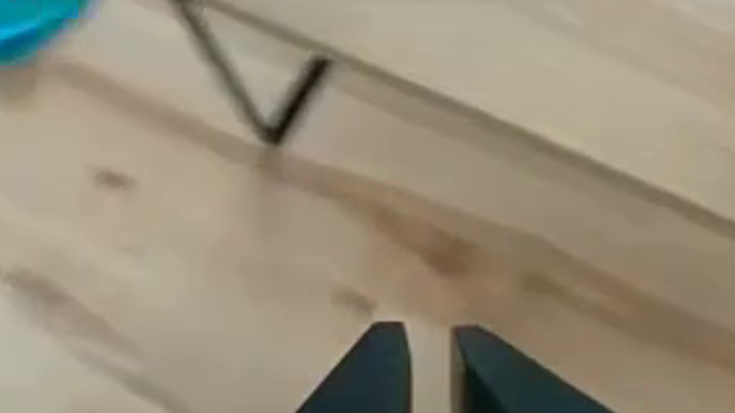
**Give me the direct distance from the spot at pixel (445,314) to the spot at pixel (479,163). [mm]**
Roughly 76 millimeters.

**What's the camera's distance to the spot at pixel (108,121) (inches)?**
Roughly 18 inches.

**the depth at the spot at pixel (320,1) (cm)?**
Somewhere near 28 centimeters.

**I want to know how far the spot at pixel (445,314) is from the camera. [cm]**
Looks like 39 centimeters.

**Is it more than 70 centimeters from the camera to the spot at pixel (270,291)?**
no

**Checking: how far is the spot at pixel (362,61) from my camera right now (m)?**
0.27 meters.

